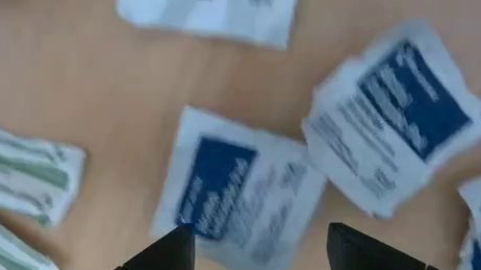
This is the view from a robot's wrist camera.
Which way, up or down in the wrist camera picture, should the jaws move so they point straight at the small white packet at (243,11)? -> Up.
how much do we shift the wrist sideways to center the fingers on the small white packet at (243,11) -> Left 0.006 meters.
